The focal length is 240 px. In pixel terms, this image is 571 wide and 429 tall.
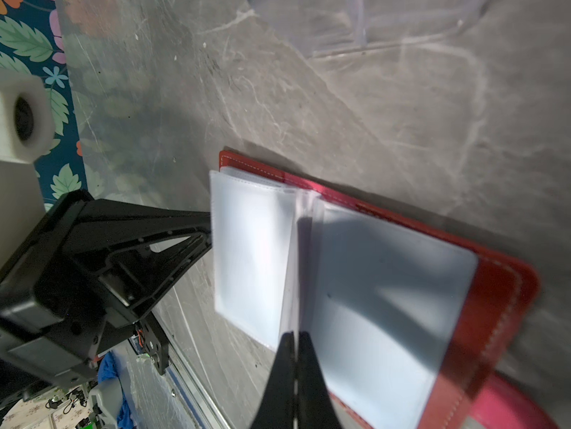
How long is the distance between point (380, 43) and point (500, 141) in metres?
0.05

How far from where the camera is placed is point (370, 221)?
9.8 centimetres

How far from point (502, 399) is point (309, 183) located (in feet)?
0.33

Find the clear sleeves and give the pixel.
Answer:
(250,252)

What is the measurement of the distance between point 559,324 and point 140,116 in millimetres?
308

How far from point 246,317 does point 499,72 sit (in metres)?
0.17

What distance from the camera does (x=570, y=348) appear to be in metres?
0.07

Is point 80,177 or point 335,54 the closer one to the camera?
point 335,54

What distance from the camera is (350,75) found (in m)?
0.09

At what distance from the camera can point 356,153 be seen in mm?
98

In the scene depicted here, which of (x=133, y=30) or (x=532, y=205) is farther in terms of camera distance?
(x=133, y=30)

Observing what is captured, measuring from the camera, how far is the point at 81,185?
0.54 metres

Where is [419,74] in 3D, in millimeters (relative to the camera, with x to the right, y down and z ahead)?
(45, -44, 78)

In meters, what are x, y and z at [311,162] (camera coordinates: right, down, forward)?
(0.013, -0.023, 0.115)

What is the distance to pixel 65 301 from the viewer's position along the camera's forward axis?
12.2cm

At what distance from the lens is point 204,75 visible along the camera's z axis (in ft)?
0.52

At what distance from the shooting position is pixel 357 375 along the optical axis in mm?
116

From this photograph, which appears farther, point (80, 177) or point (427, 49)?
point (80, 177)
